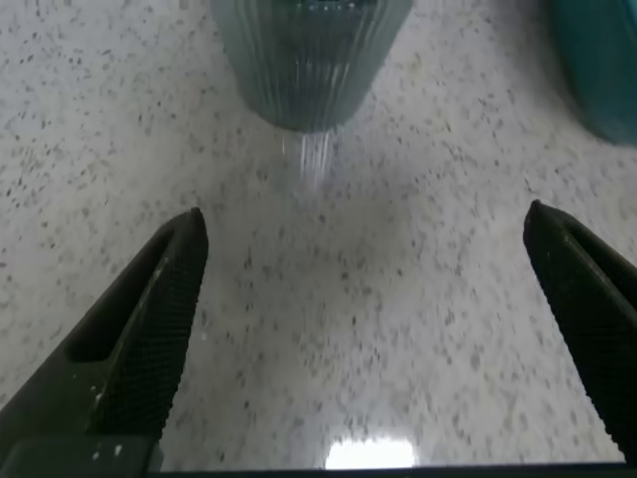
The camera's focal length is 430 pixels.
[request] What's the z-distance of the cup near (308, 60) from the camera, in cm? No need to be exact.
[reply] 15 centimetres from the camera.
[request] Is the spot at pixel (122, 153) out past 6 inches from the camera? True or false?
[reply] true
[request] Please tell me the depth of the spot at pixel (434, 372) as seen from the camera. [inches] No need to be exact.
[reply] 8 inches or so.
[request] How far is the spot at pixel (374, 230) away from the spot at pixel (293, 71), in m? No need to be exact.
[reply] Estimated: 0.09 metres.
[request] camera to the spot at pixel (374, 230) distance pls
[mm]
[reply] About 218 millimetres from the camera.
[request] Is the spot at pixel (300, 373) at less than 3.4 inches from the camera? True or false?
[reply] false
